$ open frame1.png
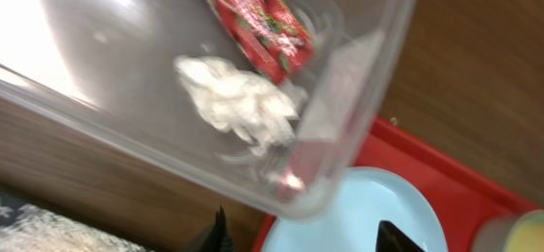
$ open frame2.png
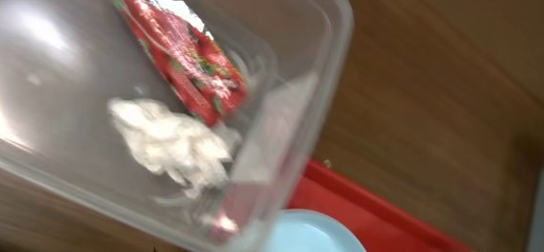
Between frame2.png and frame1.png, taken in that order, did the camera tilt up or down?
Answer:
down
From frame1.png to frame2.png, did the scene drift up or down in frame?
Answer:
down
